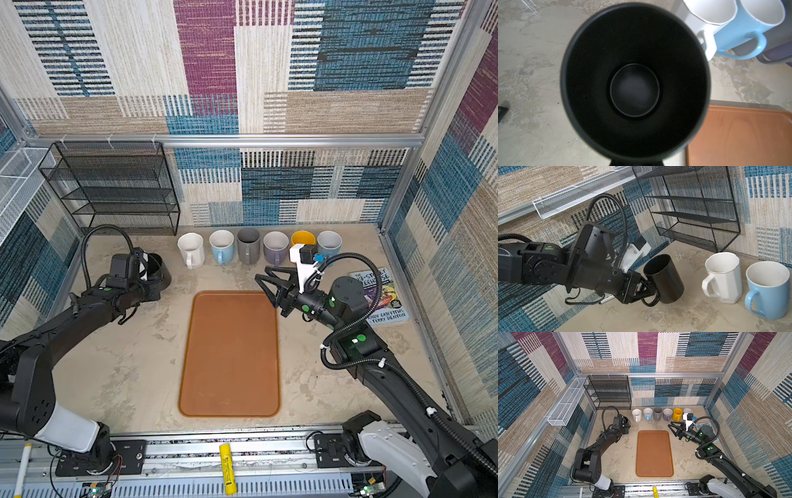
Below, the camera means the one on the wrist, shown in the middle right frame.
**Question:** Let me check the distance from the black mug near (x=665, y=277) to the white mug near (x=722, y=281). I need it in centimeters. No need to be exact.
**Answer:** I'd say 14 centimeters.

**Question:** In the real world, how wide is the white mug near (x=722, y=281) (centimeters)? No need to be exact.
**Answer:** I'd estimate 9 centimeters.

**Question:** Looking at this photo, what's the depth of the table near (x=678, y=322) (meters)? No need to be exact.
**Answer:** Depth: 0.51 meters.

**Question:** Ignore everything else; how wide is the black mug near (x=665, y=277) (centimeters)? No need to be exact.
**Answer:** The black mug near (x=665, y=277): about 7 centimeters.

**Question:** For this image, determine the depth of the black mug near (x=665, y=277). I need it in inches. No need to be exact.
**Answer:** The black mug near (x=665, y=277) sits about 19 inches away.

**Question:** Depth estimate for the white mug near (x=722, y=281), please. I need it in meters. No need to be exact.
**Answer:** Its depth is about 0.46 meters.

